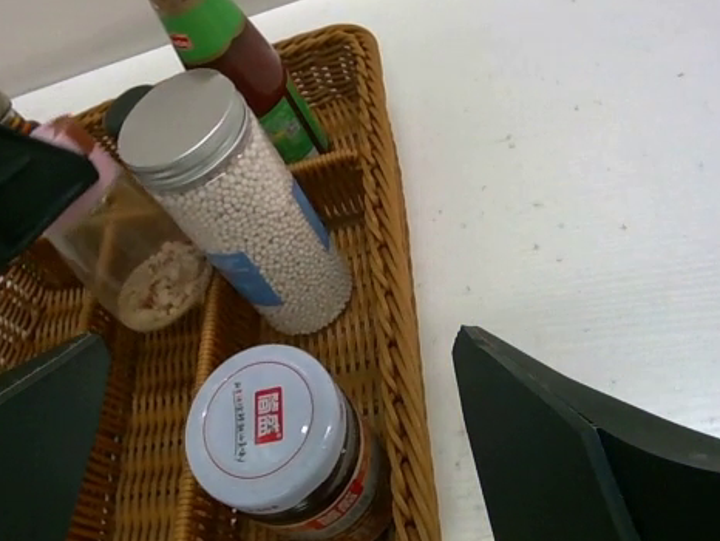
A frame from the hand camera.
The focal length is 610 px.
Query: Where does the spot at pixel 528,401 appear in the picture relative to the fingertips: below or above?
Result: below
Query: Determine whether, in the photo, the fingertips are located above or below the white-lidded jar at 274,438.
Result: above
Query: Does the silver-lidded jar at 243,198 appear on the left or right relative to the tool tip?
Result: left
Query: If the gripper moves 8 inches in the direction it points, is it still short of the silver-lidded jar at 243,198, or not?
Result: nope
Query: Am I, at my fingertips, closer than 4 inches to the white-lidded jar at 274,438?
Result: yep
